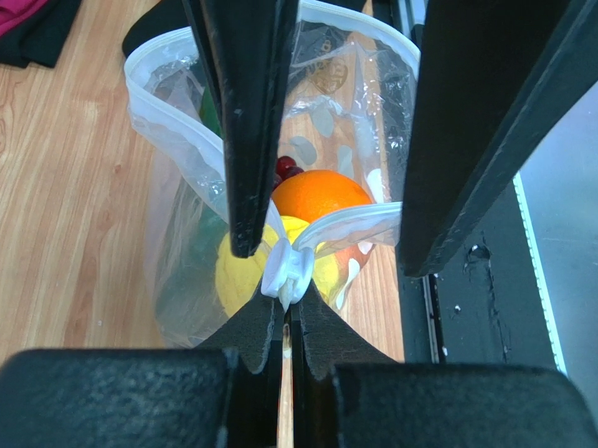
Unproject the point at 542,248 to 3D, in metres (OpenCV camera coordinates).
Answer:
(0.262, 0.027, 0.439)

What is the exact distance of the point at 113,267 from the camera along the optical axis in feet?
1.04

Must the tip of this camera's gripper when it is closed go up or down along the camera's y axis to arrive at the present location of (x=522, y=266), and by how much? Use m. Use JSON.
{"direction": "down", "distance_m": 0.024}

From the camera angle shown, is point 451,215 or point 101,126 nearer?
point 451,215

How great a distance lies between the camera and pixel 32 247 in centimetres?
30.7

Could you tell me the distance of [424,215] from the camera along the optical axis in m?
0.09

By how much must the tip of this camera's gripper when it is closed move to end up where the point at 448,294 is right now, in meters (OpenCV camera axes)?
(0.146, 0.047, 0.240)

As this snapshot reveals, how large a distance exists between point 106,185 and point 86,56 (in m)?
0.14

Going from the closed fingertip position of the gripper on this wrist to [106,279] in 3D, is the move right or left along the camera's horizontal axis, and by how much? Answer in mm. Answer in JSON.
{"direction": "left", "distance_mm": 148}

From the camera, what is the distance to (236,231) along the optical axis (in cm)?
8.7

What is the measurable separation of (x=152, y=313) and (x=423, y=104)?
0.920 ft

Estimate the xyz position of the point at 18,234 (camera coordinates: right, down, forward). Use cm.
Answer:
(-21.9, 0.8, 30.8)

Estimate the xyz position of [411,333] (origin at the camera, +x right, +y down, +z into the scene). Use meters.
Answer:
(0.102, 0.100, 0.370)

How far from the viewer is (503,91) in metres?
0.07

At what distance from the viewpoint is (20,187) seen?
0.32 meters

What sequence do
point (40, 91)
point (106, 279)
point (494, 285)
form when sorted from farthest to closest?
1. point (494, 285)
2. point (40, 91)
3. point (106, 279)

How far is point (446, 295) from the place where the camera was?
1.272 feet

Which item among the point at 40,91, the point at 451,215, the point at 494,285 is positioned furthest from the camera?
the point at 494,285

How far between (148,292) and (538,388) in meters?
0.32

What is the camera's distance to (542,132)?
7.1cm

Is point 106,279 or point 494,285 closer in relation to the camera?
point 106,279

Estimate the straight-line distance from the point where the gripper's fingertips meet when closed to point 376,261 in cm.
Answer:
24.7

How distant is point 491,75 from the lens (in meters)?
0.07

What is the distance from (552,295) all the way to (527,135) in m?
0.42

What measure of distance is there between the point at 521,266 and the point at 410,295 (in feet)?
0.43

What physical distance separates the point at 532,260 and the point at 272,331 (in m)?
0.42

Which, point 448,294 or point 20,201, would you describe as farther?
point 448,294
